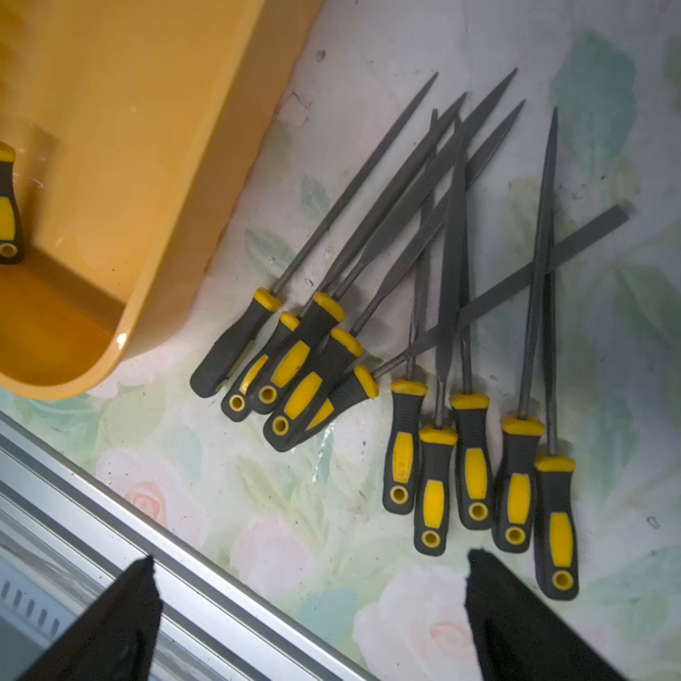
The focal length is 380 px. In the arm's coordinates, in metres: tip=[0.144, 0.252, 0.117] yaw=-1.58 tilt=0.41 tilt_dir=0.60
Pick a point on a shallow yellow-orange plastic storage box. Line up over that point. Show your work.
Shallow yellow-orange plastic storage box: at (136, 88)
Going straight down, the gripper lands at: (351, 424)
Gap right in the picture: about -0.111 m
Gap up in the picture: about 0.160 m
Picture right, in the arm's axes = (cos(yaw), sin(yaw)) = (cos(-1.58), sin(-1.58)) = (-0.009, -1.000)
Picture up, in the arm's axes = (-sin(yaw), cos(yaw)) = (1.000, -0.009)
Move = gap right * picture right + gap up * picture up = -0.111 * (-0.009, -1.000) + 0.160 * (1.000, -0.009) = (0.161, 0.110) m
New position = tip + move = (0.144, 0.252) + (0.161, 0.110) = (0.305, 0.362) m
Distance to move = sqrt(0.161^2 + 0.110^2) = 0.195 m
Lined up to begin with (within 0.02 m)? 0.195 >= 0.02, so no
